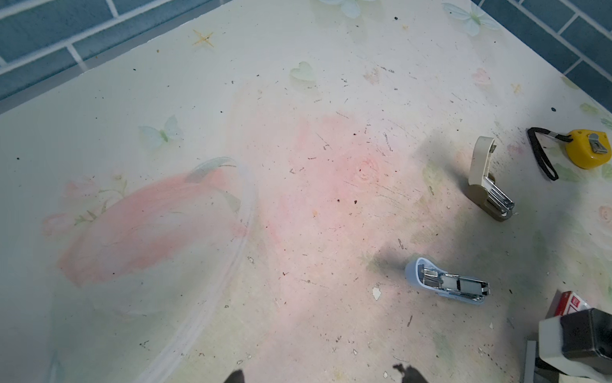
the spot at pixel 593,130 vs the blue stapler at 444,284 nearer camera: The blue stapler at 444,284.
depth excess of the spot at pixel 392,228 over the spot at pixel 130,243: 4 cm.
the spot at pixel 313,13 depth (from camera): 45 cm.
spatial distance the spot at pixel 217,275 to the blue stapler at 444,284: 24 cm.
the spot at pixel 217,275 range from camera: 26 cm.
